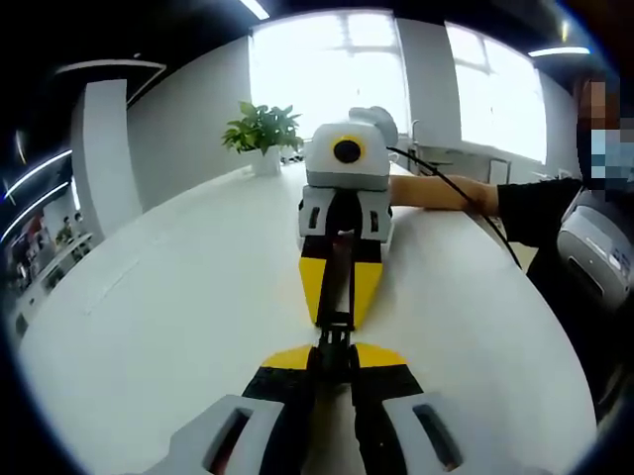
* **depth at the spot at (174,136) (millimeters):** 2009
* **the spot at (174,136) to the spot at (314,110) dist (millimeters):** 1958
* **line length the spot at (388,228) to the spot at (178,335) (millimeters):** 206
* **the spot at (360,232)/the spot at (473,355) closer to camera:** spot at (473,355)
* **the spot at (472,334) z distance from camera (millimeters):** 113
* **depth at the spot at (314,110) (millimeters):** 1981
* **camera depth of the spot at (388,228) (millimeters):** 171
